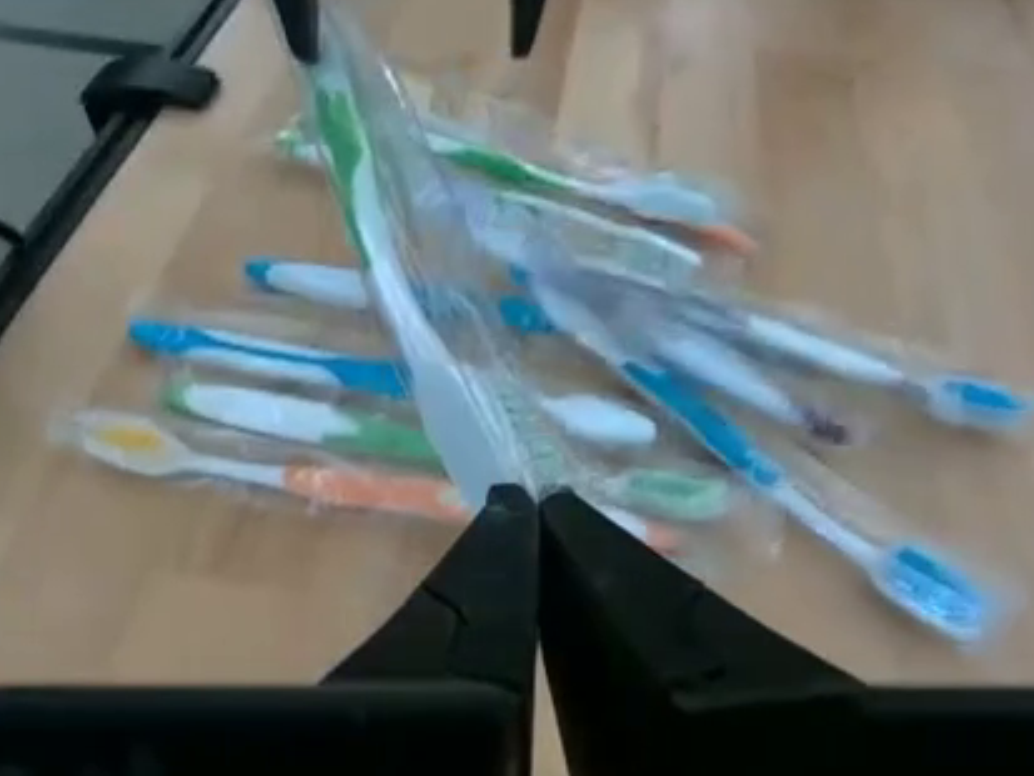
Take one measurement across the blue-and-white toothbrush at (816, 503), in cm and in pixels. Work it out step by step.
Physical span: about 17.8 cm
Edges: (531, 290), (988, 632)
Span in pixels = sqrt((988 - 531)^2 + (632 - 290)^2) = 571 px
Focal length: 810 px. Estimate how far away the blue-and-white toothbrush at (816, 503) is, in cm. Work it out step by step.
Depth = focal length * physical span / span in pixels = 810 * 17.8 / 571 = 25.3 cm
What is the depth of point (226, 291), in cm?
30.4
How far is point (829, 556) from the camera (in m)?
0.243
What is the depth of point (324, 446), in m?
0.260
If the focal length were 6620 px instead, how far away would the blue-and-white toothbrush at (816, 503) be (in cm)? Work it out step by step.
Depth = focal length * physical span / span in pixels = 6620 * 17.8 / 571 = 206.4 cm
